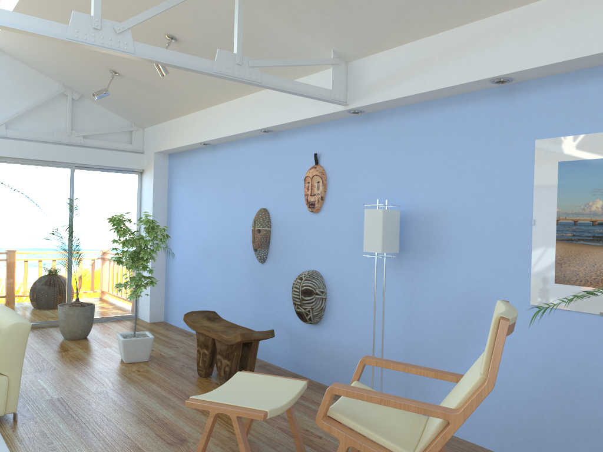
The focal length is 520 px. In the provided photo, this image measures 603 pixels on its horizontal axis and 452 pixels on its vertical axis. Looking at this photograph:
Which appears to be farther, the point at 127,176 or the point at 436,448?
the point at 127,176

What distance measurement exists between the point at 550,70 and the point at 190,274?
4615 mm

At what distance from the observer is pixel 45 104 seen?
629cm

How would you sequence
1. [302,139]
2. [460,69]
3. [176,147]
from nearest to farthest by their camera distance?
[460,69] < [302,139] < [176,147]

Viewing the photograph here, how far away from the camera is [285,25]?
3.72m

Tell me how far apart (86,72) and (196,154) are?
148 cm

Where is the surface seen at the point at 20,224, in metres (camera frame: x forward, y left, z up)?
(6.12, 3.29, 0.02)

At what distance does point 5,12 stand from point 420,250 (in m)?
2.76

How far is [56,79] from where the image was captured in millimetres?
6263

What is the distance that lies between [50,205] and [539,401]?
18.6 feet

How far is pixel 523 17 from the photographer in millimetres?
2832

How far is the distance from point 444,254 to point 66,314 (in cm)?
414

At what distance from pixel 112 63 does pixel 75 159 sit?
163 cm

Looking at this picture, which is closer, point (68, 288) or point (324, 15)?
point (324, 15)

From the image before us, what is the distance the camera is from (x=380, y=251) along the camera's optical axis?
3.55m

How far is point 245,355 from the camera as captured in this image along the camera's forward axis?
4240mm

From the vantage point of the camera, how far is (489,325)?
318cm

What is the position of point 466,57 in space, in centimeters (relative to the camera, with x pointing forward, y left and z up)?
(311, -98, 100)

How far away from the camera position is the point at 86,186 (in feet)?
21.7

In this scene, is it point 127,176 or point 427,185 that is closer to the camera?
point 427,185

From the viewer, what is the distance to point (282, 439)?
3214 mm

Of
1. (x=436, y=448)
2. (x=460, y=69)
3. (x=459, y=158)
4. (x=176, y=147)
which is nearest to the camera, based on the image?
(x=436, y=448)

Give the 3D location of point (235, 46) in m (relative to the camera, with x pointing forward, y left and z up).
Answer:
(3.31, 0.42, 1.14)
